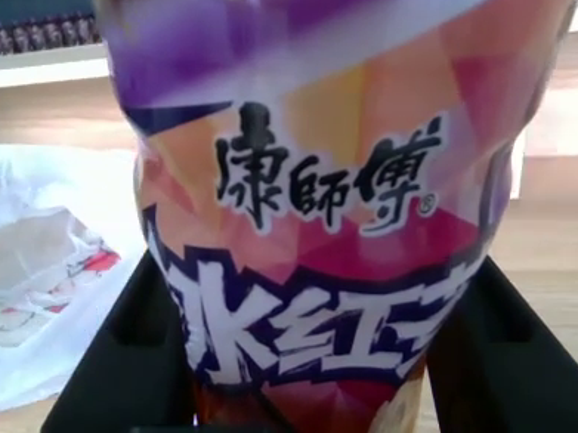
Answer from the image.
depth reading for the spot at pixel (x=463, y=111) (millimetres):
55
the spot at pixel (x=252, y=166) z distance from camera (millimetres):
56
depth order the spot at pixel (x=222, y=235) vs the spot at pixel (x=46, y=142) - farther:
spot at pixel (x=46, y=142)
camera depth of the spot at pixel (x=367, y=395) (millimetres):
79
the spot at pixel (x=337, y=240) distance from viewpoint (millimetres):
61
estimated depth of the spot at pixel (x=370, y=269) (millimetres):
64
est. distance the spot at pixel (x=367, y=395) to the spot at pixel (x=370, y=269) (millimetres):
27
